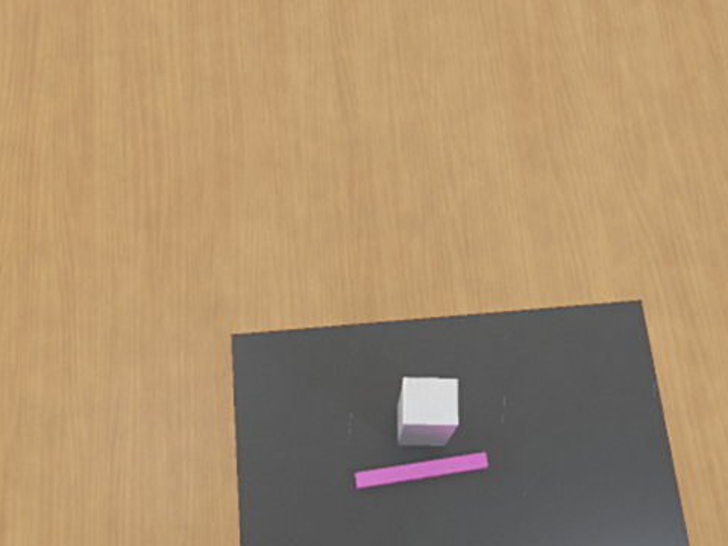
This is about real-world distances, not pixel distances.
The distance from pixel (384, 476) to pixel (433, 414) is 0.155 m.
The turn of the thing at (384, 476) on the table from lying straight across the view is 9 deg.
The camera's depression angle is 71 deg.
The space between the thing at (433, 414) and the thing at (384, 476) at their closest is 0.017 m.
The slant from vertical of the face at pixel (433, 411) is 90 deg.
